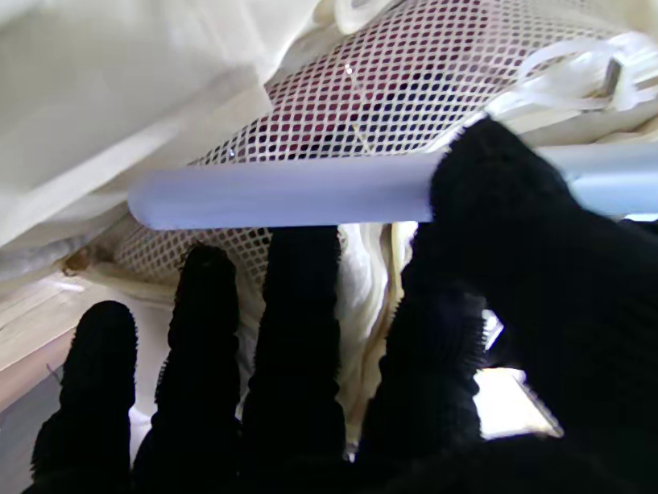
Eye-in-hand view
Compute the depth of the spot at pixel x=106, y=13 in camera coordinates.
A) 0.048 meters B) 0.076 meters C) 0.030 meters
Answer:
B
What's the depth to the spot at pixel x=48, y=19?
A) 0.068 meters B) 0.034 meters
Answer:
A
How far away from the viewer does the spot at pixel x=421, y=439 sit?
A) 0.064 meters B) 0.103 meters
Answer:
B
